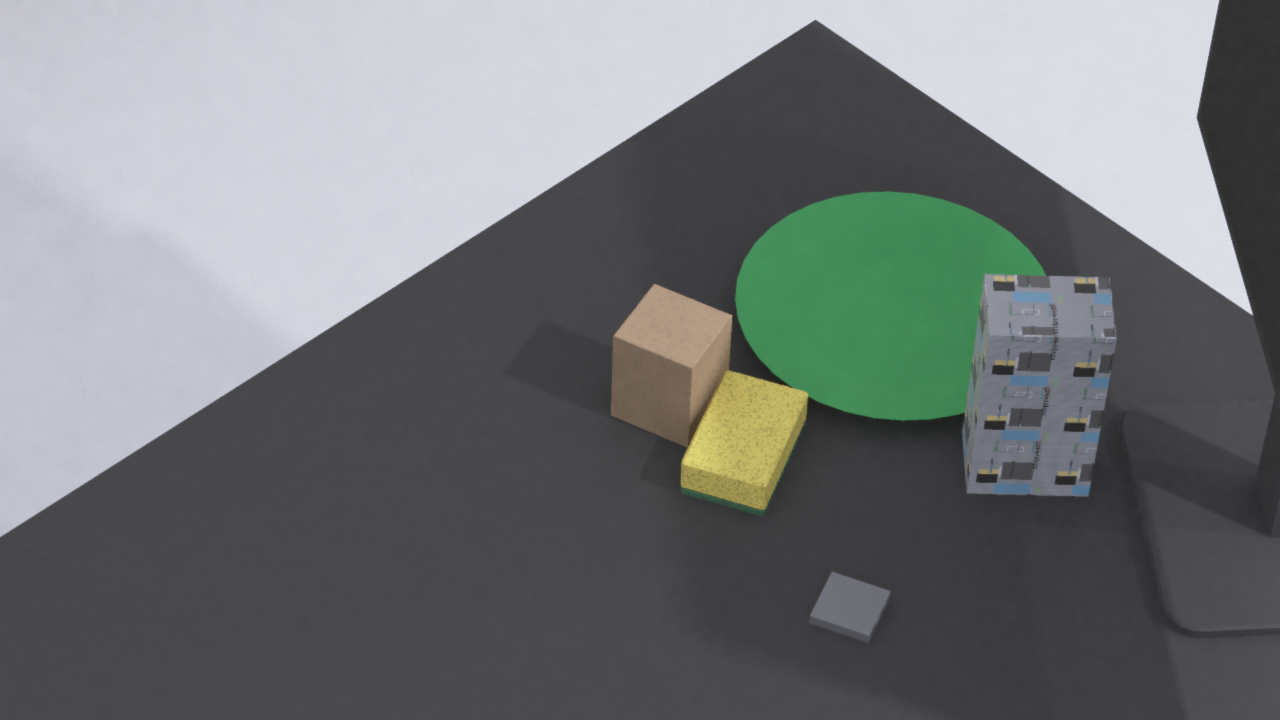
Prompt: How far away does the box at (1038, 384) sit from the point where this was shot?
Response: 8.1 feet

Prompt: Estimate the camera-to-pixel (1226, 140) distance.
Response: 8.4 feet

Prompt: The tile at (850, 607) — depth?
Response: 8.1 feet

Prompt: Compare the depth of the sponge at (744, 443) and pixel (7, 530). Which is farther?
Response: Pixel (7, 530)

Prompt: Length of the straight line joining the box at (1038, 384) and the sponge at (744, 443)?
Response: 0.7 feet

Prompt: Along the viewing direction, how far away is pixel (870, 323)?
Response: 8.8 feet

